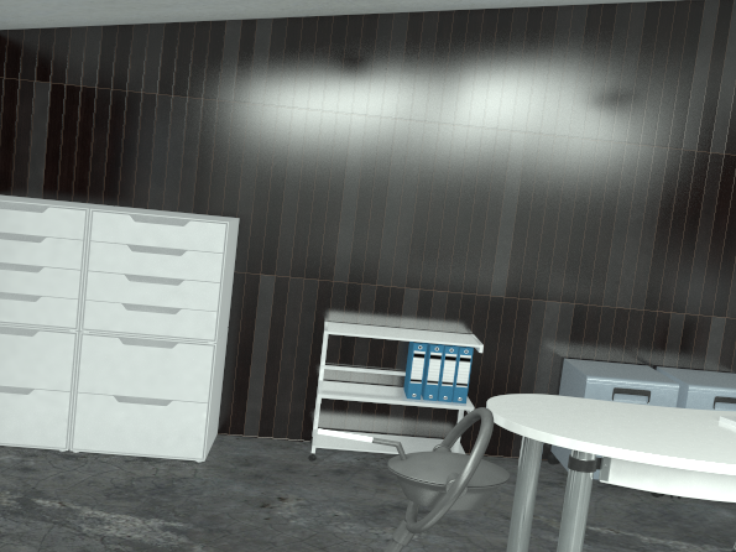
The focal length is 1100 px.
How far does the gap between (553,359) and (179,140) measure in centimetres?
229

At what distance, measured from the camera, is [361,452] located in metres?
5.80

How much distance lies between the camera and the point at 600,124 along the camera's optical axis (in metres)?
5.80

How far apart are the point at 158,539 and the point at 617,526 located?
80.3 inches

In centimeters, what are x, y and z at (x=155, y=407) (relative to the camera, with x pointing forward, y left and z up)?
(527, 102, -63)

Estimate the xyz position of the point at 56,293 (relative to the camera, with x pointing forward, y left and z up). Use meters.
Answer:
(5.19, 1.46, -0.09)

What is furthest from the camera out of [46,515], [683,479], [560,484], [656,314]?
[656,314]

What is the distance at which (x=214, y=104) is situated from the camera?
5.73 metres

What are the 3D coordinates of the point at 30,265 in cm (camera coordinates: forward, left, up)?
(574, 174, 5)

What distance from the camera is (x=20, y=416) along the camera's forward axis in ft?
17.2

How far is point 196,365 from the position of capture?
5252 millimetres

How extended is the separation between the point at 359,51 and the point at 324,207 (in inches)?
32.5

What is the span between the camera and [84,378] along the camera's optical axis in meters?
5.24

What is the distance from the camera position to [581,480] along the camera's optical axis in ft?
10.4

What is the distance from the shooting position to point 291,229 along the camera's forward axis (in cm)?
579

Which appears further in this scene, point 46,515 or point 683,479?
point 46,515

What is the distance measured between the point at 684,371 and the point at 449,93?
76.3 inches

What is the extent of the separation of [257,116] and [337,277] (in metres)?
0.93

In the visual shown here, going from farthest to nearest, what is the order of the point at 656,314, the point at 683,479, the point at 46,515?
1. the point at 656,314
2. the point at 46,515
3. the point at 683,479

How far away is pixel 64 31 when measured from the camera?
568cm

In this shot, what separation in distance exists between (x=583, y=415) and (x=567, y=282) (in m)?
2.44

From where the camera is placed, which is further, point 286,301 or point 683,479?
point 286,301

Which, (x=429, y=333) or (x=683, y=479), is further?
(x=429, y=333)
